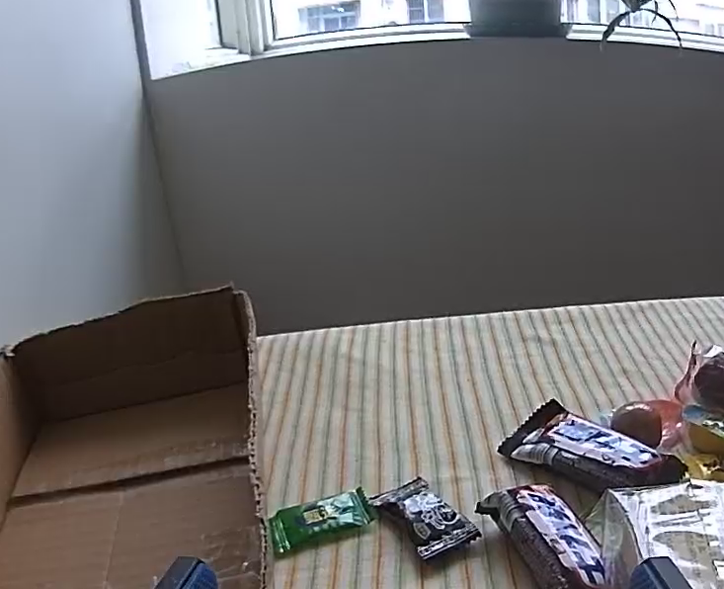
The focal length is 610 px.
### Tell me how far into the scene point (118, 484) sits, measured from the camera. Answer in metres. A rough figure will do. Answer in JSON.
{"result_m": 0.29}

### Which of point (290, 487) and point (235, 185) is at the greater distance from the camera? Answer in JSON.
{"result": "point (235, 185)"}

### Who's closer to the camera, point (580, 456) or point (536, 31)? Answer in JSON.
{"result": "point (580, 456)"}

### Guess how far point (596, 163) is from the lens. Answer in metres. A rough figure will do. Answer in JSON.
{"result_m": 0.77}

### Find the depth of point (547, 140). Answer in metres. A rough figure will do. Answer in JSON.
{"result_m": 0.77}

